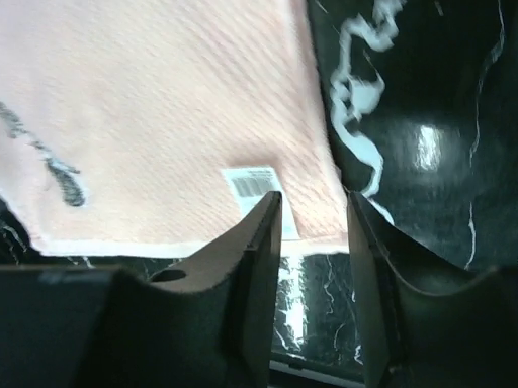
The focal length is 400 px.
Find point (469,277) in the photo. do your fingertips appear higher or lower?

Higher.

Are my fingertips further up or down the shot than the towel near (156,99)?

Down.

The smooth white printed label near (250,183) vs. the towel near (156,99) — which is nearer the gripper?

The smooth white printed label.

